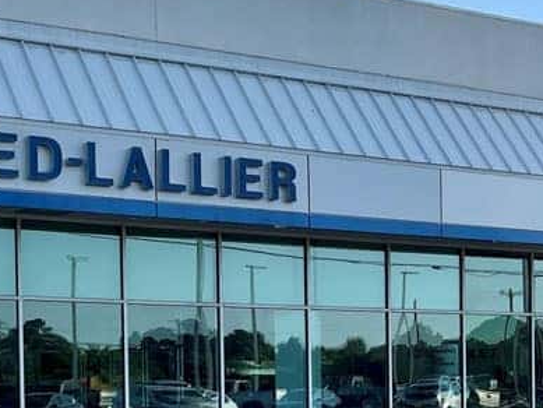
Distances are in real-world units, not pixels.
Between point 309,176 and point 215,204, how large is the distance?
57.0 inches

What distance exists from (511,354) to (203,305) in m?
5.52

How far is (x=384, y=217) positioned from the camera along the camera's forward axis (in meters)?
20.2

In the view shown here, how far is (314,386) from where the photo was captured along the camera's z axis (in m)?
21.0

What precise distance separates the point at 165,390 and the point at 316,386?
237 cm

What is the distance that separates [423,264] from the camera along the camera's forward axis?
21996 millimetres

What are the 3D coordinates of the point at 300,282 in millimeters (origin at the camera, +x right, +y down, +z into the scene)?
(442, 1175, 20965)

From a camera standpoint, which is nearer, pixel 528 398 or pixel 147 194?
pixel 147 194

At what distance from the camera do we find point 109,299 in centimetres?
1956

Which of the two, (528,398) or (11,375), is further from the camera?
(528,398)

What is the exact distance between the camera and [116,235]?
19.7m

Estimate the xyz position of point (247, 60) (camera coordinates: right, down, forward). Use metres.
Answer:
(-0.34, -2.15, 21.31)

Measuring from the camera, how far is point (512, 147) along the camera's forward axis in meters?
22.3

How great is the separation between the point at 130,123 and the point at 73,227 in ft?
5.31

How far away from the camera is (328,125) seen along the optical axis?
68.4 feet

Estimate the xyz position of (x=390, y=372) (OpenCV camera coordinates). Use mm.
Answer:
(1823, 2609, 21574)

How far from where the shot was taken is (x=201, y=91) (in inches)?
802

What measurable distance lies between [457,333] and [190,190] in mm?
5621

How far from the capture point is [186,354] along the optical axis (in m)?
20.1

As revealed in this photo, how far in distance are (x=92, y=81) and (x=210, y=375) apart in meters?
4.41
